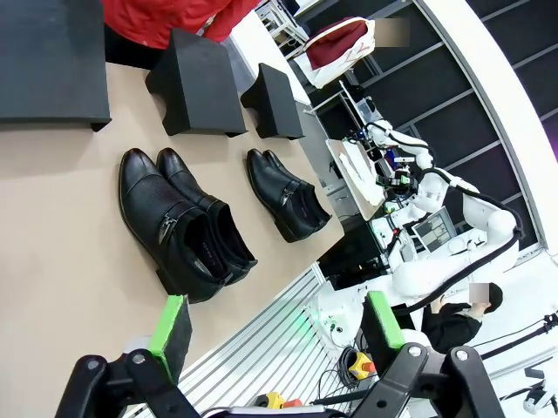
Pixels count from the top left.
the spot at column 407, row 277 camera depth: 88 cm
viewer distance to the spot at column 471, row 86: 362 cm
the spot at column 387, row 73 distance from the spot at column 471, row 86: 127 cm
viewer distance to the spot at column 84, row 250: 37 cm
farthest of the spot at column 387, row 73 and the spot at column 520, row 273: the spot at column 387, row 73
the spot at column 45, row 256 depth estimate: 32 cm
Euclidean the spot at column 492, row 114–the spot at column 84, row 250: 464 cm
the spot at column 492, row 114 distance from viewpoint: 346 cm
